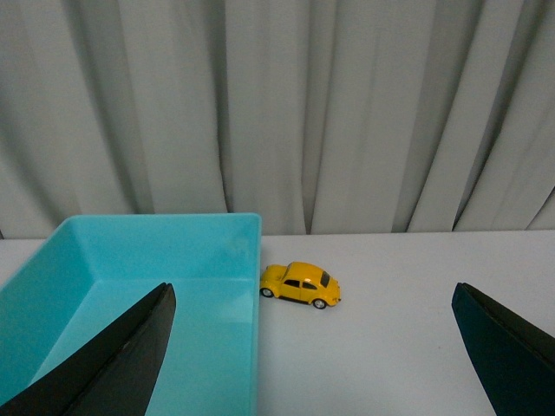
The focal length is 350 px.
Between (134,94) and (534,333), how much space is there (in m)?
0.461

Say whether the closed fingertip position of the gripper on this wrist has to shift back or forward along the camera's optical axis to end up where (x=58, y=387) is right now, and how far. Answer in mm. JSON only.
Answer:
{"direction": "back", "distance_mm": 40}

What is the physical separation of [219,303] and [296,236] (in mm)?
189

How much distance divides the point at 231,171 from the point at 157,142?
0.360ft

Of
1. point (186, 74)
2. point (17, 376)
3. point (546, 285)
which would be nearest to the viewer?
point (17, 376)

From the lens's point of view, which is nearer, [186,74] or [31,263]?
[31,263]

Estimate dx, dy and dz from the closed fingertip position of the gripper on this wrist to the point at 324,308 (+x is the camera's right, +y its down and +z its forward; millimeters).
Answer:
(51, 99, 336)

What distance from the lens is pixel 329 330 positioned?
1.356ft

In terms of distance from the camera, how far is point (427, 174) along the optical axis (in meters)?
0.538

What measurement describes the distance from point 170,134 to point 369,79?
0.879ft

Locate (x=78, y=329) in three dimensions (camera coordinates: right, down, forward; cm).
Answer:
(-23.5, 13.8, 40.6)

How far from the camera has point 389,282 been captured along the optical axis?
483 millimetres

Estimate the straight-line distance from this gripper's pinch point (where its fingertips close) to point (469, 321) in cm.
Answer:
4.5

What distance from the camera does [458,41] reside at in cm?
43.1

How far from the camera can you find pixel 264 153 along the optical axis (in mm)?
488

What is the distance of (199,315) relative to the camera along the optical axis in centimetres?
42.5

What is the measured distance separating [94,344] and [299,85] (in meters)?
0.414

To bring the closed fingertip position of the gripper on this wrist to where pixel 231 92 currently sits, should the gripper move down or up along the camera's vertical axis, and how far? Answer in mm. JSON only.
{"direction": "up", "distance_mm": 174}

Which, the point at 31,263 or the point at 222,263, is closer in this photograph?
the point at 31,263

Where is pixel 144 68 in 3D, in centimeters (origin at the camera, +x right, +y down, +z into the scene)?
(-15.9, -17.4, 41.2)

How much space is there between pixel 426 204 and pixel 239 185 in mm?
299

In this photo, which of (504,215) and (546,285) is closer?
(546,285)

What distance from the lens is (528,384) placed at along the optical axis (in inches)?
2.94

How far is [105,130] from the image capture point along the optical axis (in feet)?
1.524

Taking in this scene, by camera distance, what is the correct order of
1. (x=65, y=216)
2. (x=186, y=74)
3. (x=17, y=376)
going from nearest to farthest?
1. (x=17, y=376)
2. (x=186, y=74)
3. (x=65, y=216)

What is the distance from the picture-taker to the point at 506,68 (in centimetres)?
45.3

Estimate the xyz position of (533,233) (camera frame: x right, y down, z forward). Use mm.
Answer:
(441, 35, 590)
